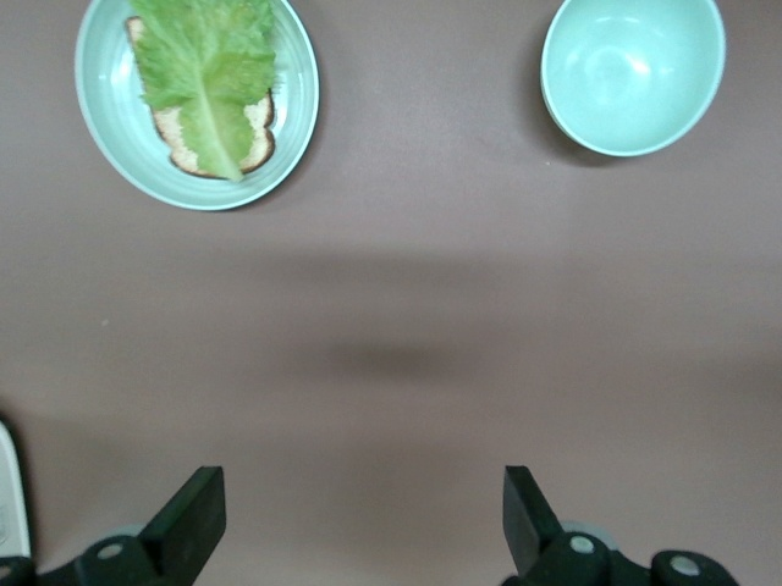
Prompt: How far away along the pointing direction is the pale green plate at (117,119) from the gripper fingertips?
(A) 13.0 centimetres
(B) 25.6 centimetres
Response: (B)

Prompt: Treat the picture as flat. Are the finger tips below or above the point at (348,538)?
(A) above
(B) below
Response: (A)

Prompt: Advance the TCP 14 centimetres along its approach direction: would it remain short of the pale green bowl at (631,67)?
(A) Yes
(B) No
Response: (A)

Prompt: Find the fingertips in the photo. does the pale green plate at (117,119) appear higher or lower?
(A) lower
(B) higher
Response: (B)

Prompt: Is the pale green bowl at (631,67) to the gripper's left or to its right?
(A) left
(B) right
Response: (B)

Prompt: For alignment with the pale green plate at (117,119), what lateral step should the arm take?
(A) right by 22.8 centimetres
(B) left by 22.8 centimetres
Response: (B)

